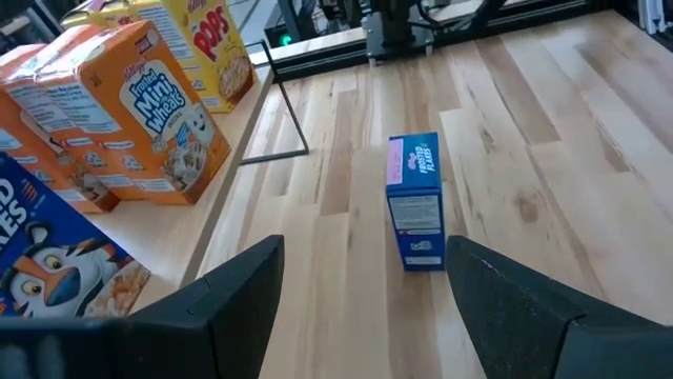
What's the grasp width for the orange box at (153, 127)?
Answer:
7.7 centimeters
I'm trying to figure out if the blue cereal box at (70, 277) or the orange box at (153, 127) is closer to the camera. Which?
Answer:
the blue cereal box
